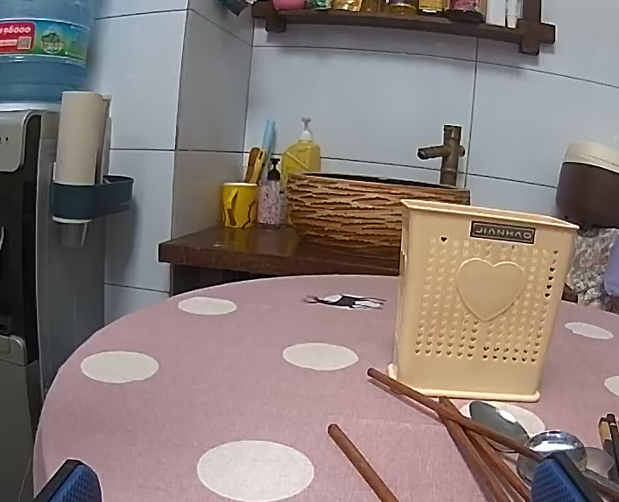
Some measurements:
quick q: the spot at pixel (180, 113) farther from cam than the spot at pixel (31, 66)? yes
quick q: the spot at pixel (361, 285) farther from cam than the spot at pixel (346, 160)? no
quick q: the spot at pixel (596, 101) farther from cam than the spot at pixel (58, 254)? yes
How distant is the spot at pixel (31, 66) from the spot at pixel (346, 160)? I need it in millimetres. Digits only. 814
